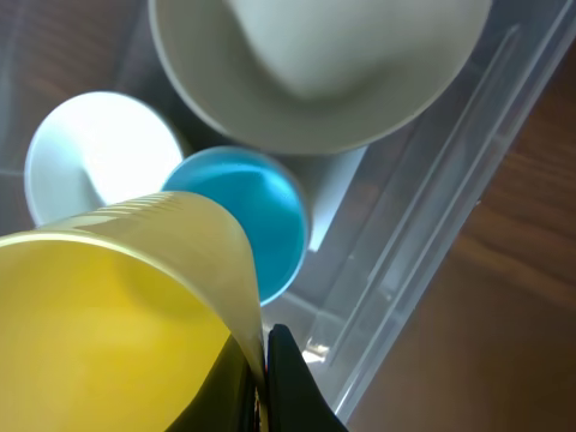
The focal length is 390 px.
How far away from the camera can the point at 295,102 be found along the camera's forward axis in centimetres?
26.7

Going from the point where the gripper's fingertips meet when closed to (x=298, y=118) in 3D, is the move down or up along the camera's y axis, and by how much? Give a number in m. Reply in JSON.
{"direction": "up", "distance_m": 0.099}

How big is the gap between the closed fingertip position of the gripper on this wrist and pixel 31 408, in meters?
0.07

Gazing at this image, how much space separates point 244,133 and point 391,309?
0.378 ft

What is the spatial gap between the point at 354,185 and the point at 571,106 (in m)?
0.15

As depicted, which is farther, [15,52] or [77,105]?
[15,52]

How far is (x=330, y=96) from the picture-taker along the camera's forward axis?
0.27 m

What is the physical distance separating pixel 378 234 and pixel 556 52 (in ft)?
0.54

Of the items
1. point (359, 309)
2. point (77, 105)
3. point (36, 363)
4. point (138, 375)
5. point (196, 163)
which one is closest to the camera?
point (36, 363)

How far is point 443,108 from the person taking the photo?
0.28 meters

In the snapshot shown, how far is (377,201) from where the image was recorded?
29.4 centimetres

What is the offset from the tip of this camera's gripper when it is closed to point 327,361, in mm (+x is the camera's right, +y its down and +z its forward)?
(39, 82, 220)

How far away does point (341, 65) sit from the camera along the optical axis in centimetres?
26.3

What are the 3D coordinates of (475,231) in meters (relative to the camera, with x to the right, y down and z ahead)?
(0.133, 0.011, 0.288)

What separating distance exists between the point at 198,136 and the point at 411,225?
176 mm

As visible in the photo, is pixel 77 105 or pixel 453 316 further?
pixel 453 316

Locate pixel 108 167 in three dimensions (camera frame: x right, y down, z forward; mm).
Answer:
(-141, -38, 295)

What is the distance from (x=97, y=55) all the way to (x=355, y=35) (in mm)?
209

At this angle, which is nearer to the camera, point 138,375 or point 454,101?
point 138,375

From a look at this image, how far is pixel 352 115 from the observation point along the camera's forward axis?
23.9 cm

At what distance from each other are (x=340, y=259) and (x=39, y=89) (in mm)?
295

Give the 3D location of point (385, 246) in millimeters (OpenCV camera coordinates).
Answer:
(72, 23, 298)

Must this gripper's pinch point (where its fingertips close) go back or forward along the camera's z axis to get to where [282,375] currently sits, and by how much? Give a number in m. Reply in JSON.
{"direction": "back", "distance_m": 0.027}

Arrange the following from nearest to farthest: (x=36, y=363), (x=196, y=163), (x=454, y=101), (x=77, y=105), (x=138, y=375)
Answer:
1. (x=36, y=363)
2. (x=138, y=375)
3. (x=196, y=163)
4. (x=77, y=105)
5. (x=454, y=101)

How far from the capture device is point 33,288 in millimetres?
109

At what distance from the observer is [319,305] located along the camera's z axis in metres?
0.31

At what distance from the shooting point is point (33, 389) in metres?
0.11
